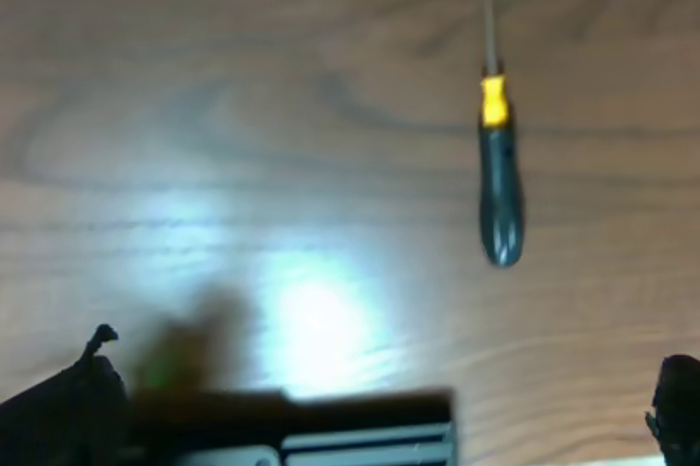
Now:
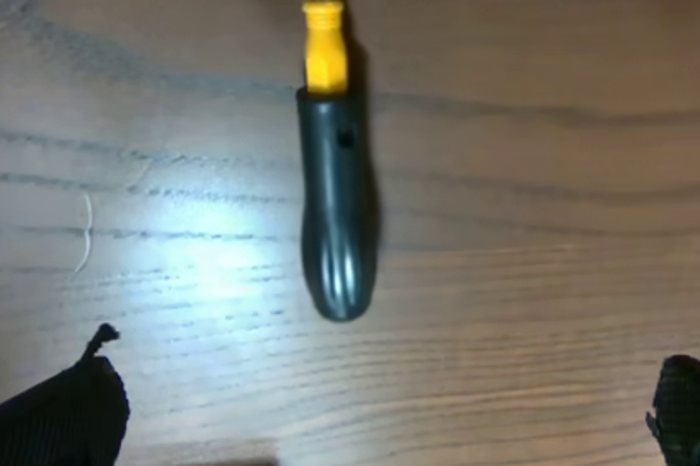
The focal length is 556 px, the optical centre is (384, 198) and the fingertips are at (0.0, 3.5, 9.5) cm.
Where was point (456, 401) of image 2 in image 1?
[576, 338]
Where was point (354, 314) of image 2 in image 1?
[510, 263]
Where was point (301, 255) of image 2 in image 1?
[480, 226]
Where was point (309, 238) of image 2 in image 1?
[486, 214]
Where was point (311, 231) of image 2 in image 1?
[488, 209]
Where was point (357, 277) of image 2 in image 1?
[517, 235]
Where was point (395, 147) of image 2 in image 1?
[532, 159]
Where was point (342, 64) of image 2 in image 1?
[504, 109]
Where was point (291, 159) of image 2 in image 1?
[470, 170]
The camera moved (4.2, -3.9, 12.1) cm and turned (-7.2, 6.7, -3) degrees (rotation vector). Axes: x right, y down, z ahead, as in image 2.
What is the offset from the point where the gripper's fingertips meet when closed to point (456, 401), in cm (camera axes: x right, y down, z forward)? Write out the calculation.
Same point in image 1: (576, 338)
Lens distortion: small
Without the rotation = (576, 338) rotated by (7.2, -6.7, 3) degrees = (497, 270)
Parallax in y = 270 - 401 = -131 px
Pixels from centre = 270 - 198 = 72 px
Depth = (focal length * move down - pixels from centre * move ahead) / parallax = (556 * (-3.9) - 72 * 12.1) / (-131) = (-2168.4 - 871.2) / (-131) = -3039.6 / (-131) = 23.2 cm
Right of the camera = (x - centre x) * depth / focal length = (456 - 384) * 23.2 / 556 = 3.0 cm
Down from the camera = (y - centre y) * depth / focal length = (401 - 198) * 23.2 / 556 = 8.5 cm
Offset = (right, down, depth) - fingertips = (3.0, 8.5, 23.2) - (0.0, 3.5, 9.5) = (3.0, 5.0, 13.7) cm
Between the fingers? no
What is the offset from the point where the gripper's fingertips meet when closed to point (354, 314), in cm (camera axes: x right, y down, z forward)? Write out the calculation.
Same point in image 1: (510, 263)
Lens distortion: small
Without the rotation = (510, 263) rotated by (7.2, -6.7, 3) degrees = (441, 197)
Parallax in y = 197 - 314 = -117 px
Pixels from centre = 197 - 198 = -1 px
Depth = (focal length * move down - pixels from centre * move ahead) / parallax = (556 * (-3.9) - (-1) * 12.1) / (-117) = (-2168.4 - (-12.1)) / (-117) = -2156.3 / (-117) = 18.4 cm
Right of the camera = (x - centre x) * depth / focal length = (354 - 384) * 18.4 / 556 = -1.0 cm
Down from the camera = (y - centre y) * depth / focal length = (314 - 198) * 18.4 / 556 = 3.8 cm
Offset = (right, down, depth) - fingertips = (-1.0, 3.8, 18.4) - (0.0, 3.5, 9.5) = (-1.0, 0.3, 8.9) cm
Between the fingers? no
